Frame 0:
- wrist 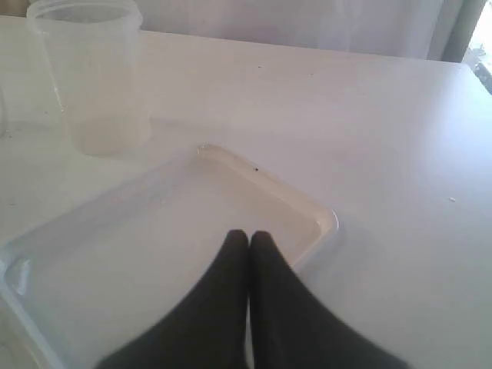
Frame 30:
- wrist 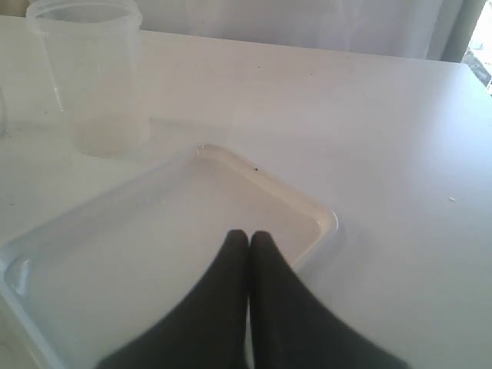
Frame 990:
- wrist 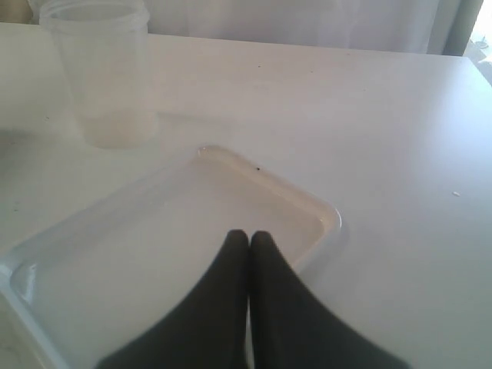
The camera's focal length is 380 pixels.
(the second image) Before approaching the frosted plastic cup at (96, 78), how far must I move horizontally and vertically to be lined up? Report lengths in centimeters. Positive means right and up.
(-12.6, +3.3)
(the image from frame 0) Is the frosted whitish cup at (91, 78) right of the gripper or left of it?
left
